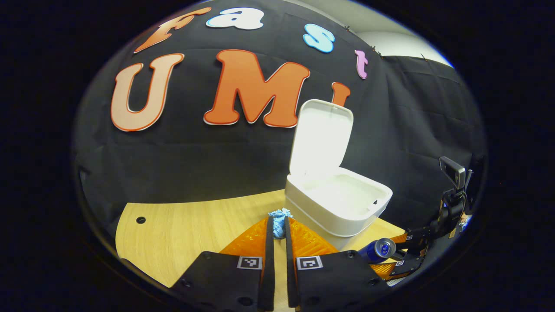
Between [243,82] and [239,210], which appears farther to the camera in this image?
[239,210]

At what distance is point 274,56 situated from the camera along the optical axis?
37.0 cm

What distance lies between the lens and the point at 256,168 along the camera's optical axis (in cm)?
57.7

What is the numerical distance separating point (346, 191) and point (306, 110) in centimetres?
29.1

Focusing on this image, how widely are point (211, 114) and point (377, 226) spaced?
0.85m

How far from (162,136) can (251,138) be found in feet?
1.06

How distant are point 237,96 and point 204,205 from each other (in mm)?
513

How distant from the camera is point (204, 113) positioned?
1.232 feet

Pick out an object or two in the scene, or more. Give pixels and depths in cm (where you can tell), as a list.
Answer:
- white garbage bin (342, 210)
- small blue crumpled paper (279, 216): 14.3 cm
- can (377, 250)

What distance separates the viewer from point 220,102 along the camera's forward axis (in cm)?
38.3

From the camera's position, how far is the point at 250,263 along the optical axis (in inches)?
2.18

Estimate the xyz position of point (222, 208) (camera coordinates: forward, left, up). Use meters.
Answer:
(0.528, 0.228, -0.230)

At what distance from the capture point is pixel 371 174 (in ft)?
2.48

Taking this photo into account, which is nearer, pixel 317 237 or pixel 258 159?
pixel 317 237

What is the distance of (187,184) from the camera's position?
0.46 m

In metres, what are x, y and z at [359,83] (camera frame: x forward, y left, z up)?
(0.616, -0.512, 0.544)

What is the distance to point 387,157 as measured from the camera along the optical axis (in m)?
0.65

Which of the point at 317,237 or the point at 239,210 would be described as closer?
the point at 317,237
